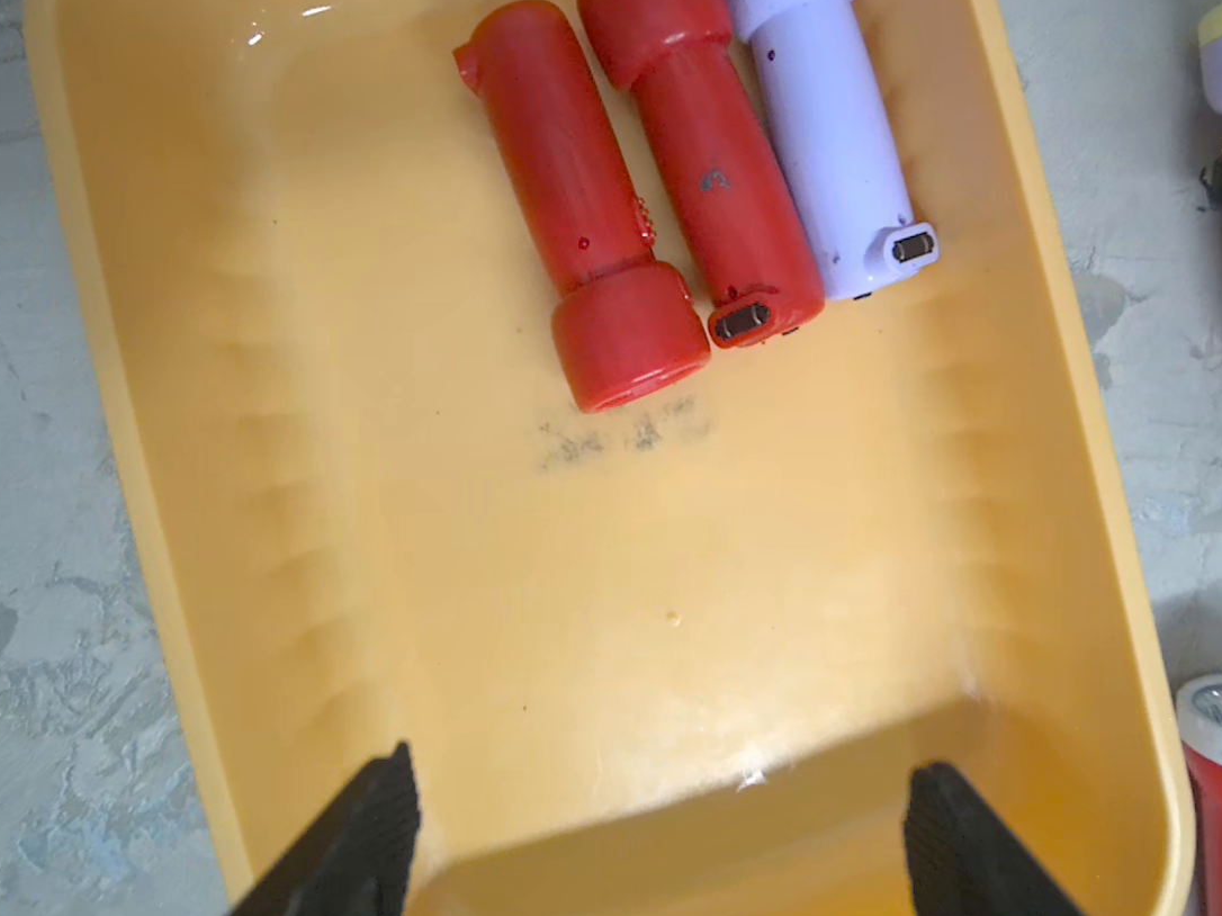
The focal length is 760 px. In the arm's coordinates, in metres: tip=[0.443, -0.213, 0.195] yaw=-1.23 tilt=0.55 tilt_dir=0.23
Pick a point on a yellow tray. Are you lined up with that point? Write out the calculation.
Yellow tray: pixel (670, 616)
Spot straight below the gripper: (640, 575)
Offset right in the image ~ 0.010 m
Offset up in the image ~ -0.013 m
Image right, in the arm's axes = (cos(yaw), sin(yaw)) = (cos(-1.23), sin(-1.23)) = (0.334, -0.942)
Image up, in the arm's axes = (-sin(yaw), cos(yaw)) = (0.942, 0.334)
Move = offset right * image right + offset up * image up = 0.010 * (0.334, -0.942) + (-0.013) * (0.942, 0.334) = (-0.009, -0.014) m
New position = tip + move = (0.443, -0.213) + (-0.009, -0.014) = (0.434, -0.227) m
Distance to move = sqrt((-0.009)**2 + (-0.014)**2) = 0.017 m
Lined up (within 0.02 m)? 0.017 < 0.02, so yes
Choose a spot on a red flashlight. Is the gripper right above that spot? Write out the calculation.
Red flashlight: pixel (647, 1)
Spot straight below the gripper: (640, 575)
Offset right in the image ~ 0.001 m
Offset up in the image ~ 0.167 m
Image right, in the arm's axes = (cos(yaw), sin(yaw)) = (cos(-1.23), sin(-1.23)) = (0.334, -0.942)
Image up, in the arm's axes = (-sin(yaw), cos(yaw)) = (0.942, 0.334)
Move = offset right * image right + offset up * image up = 0.001 * (0.334, -0.942) + 0.167 * (0.942, 0.334) = (0.158, 0.055) m
New position = tip + move = (0.443, -0.213) + (0.158, 0.055) = (0.601, -0.158) m
Distance to move = sqrt(0.158**2 + 0.055**2) = 0.167 m
Lined up (within 0.02 m)? 0.167 >= 0.02, so no
